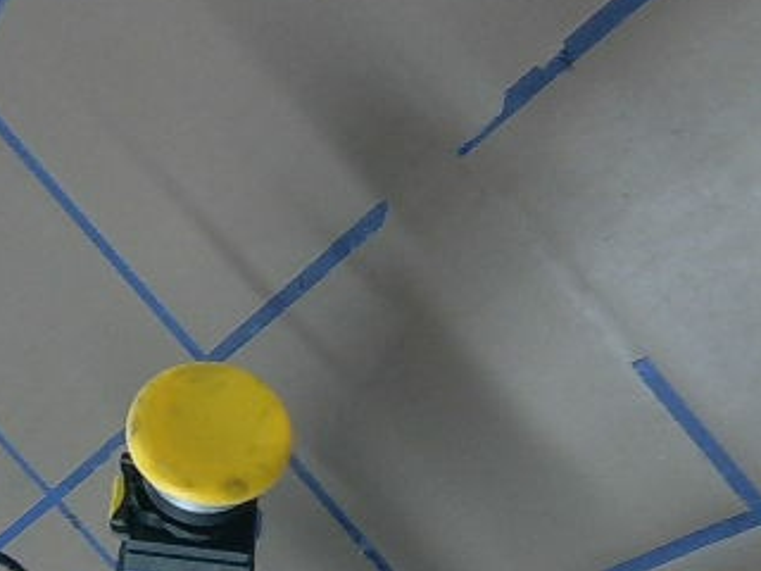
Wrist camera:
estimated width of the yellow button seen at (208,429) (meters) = 0.07
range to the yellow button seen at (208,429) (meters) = 0.46
